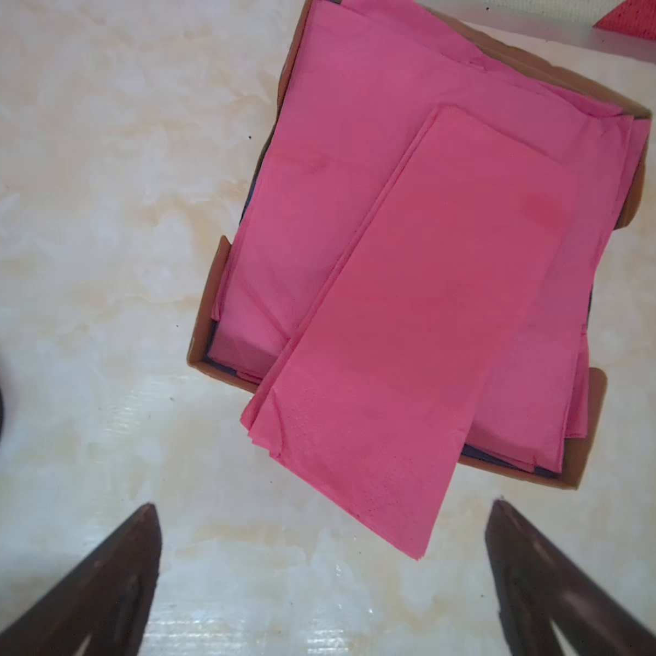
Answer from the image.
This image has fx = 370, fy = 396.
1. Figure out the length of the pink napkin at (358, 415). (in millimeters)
204 millimeters
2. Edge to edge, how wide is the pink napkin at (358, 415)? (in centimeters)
9.4 centimeters
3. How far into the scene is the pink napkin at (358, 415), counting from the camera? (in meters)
0.171 meters
